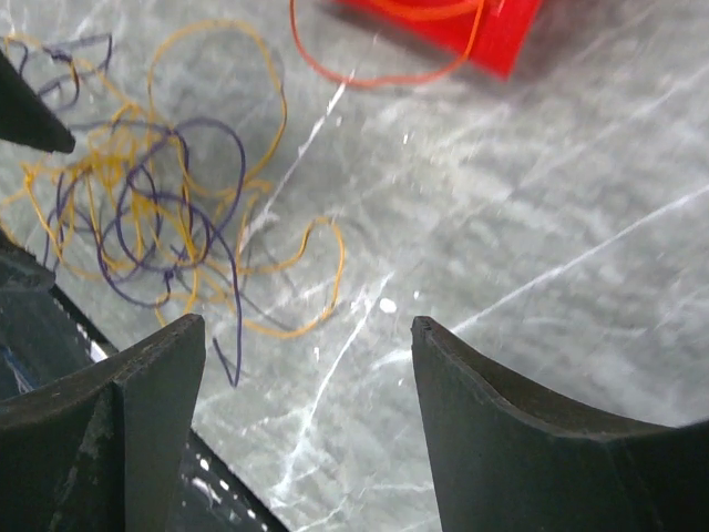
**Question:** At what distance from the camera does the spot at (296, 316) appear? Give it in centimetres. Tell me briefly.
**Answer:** The depth of the spot at (296, 316) is 26 centimetres.

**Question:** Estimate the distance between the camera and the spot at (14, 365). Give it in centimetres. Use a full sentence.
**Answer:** The z-distance from the camera to the spot at (14, 365) is 32 centimetres.

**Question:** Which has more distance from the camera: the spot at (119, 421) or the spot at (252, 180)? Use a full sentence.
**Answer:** Measured from the camera, the farther of the spot at (252, 180) and the spot at (119, 421) is the spot at (252, 180).

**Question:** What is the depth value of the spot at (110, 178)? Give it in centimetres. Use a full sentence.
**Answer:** The camera is separated from the spot at (110, 178) by 30 centimetres.

